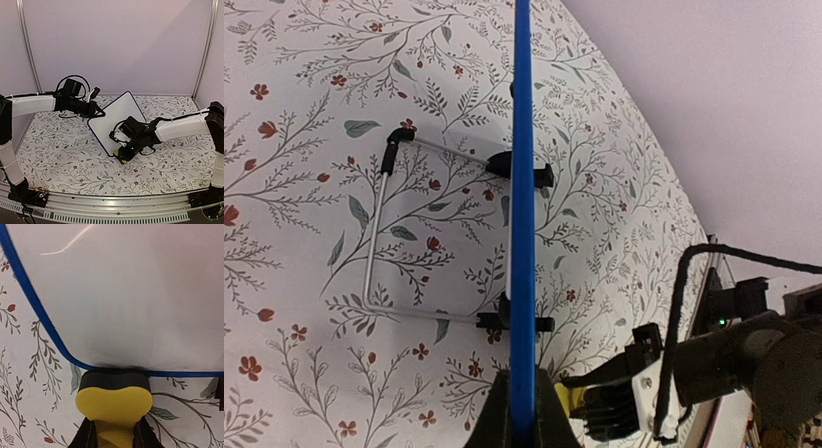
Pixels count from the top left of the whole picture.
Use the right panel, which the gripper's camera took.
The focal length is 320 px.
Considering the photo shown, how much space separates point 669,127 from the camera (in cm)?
62.5

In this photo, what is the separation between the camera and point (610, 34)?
1.908 feet

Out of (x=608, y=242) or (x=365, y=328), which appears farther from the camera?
(x=608, y=242)

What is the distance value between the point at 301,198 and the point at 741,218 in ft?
2.66

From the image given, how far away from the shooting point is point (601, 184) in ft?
1.40

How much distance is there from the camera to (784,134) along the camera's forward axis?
0.48m

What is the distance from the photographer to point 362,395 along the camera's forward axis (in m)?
0.18

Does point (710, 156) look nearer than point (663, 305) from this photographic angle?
No

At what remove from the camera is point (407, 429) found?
0.19 metres

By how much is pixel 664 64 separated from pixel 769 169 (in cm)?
32.1

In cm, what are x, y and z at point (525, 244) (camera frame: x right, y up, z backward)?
(0.1, -0.6, -7.7)

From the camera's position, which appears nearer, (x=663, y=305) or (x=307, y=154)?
(x=307, y=154)

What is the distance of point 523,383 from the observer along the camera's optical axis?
6.7 centimetres

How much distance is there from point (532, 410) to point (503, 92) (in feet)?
1.17

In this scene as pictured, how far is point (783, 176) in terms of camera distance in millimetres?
521

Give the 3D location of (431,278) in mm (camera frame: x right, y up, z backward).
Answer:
(-70, -47, -245)

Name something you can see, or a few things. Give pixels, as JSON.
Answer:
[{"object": "wire stand", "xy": [379, 234]}]

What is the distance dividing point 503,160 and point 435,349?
186 millimetres
